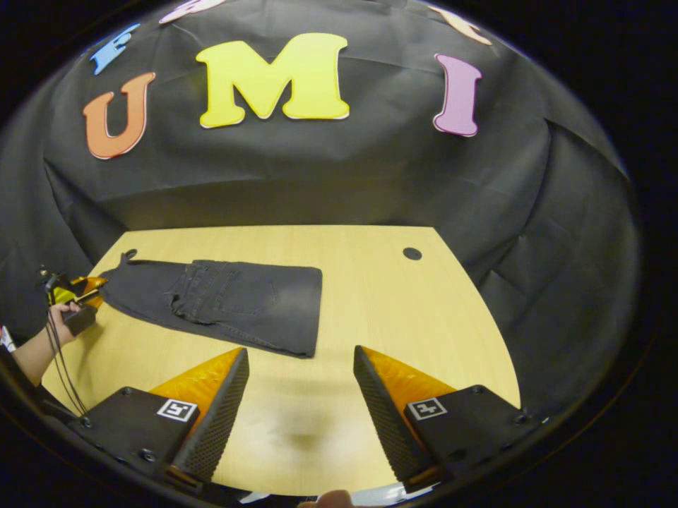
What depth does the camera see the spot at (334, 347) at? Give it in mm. About 352mm.
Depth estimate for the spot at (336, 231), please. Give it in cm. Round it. About 63cm.
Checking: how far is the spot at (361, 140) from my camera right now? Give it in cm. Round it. About 47cm.
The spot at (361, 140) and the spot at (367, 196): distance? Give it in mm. About 173mm.
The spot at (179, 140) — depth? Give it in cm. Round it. About 39cm.
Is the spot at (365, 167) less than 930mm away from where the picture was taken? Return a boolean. True
